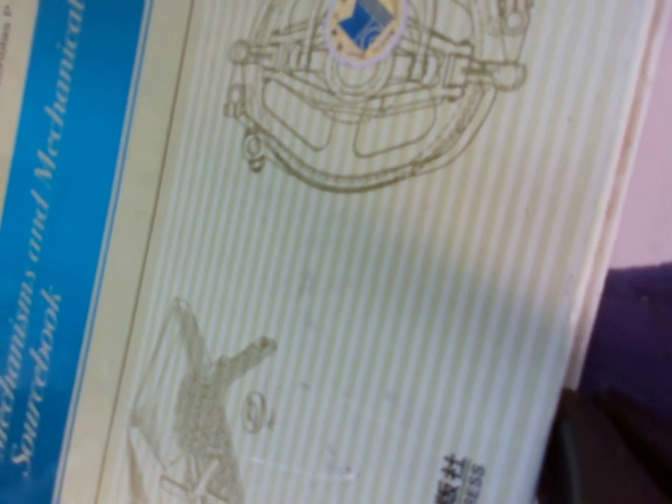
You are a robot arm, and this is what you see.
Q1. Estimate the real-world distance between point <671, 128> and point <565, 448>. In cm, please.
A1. Approx. 17.1 cm.

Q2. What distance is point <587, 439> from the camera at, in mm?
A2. Approx. 95 mm.

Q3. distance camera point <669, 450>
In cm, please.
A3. Approx. 9.1 cm.

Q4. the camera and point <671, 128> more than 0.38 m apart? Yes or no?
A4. No.

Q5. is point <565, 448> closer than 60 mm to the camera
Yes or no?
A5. No.

